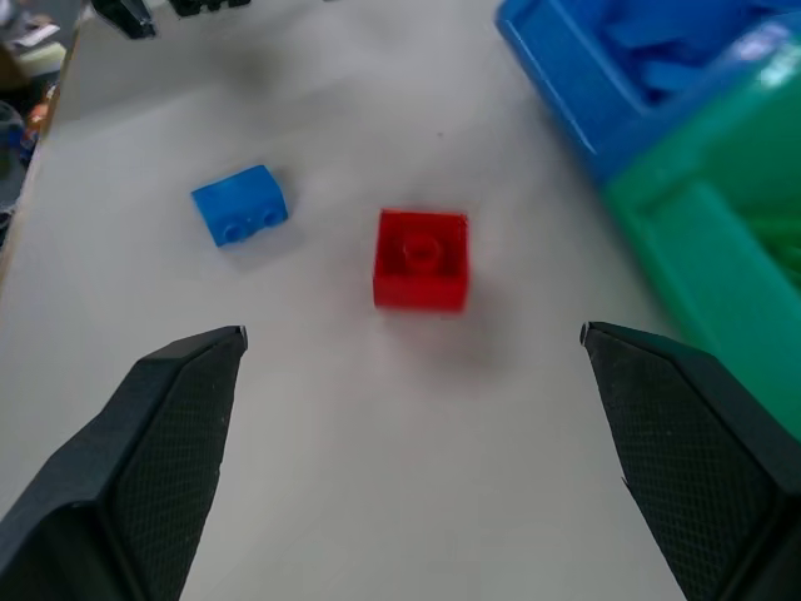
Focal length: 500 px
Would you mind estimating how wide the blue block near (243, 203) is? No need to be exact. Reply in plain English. roughly 3 cm
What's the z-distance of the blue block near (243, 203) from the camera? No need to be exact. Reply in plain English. Its depth is about 19 cm.
